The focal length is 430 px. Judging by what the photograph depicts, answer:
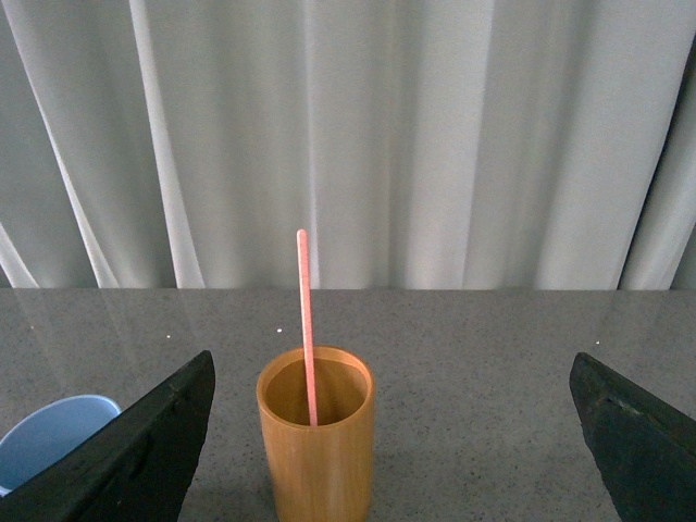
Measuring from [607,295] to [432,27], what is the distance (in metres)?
0.439

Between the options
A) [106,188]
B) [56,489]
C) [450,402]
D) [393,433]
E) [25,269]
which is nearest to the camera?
[56,489]

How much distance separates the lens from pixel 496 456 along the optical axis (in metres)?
0.394

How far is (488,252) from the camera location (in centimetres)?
61.0

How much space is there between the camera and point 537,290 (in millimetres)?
629

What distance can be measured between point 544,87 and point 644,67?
106 mm

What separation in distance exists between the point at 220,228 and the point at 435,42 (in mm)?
360

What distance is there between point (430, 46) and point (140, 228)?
457 mm

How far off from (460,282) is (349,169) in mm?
235

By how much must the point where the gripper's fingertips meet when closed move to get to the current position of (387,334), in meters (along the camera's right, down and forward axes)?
(0.042, 0.064, 0.452)

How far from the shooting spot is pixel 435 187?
563 millimetres

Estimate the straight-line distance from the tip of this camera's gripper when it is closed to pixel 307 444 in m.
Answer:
0.195

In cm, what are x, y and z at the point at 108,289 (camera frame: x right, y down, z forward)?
(-36.4, 3.5, 65.3)

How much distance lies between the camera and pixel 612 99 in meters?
0.504

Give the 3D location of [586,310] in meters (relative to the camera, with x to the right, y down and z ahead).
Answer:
(0.326, 0.060, 0.588)

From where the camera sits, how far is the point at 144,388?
1.572ft

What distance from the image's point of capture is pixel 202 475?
1.260ft

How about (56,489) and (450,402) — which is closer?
(56,489)

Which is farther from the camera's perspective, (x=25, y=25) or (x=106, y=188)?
(x=106, y=188)

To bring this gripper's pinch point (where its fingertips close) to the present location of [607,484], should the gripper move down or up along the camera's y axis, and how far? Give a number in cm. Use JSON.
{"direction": "down", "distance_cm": 2.2}

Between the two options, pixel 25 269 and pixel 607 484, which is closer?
pixel 607 484

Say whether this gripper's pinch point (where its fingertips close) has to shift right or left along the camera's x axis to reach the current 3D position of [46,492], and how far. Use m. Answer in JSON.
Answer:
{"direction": "left", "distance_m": 0.050}

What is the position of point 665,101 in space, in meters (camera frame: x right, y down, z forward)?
(0.371, -0.193, 0.502)

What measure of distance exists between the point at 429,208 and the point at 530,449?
314 mm

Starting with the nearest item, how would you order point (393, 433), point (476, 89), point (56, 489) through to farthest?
point (56, 489)
point (393, 433)
point (476, 89)

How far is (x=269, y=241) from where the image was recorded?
0.642 m

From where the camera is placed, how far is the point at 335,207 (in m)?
0.574
